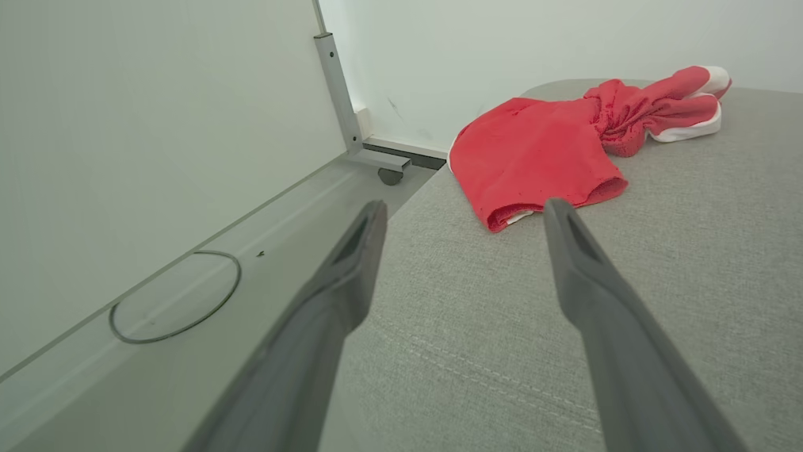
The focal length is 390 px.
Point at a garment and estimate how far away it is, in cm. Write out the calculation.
Pixel: (529, 158)
Edges: (457, 179), (719, 102)
Apparent size = √((719 − 457)² + (179 − 102)²) = 273 px
Real size ≈ 25.0 cm
Depth = focal length × real size / apparent size = 390 × 25.0 / 273 = 35.7 cm
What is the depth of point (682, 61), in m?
0.661
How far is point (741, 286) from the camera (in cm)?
24.1
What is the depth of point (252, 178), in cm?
84.3
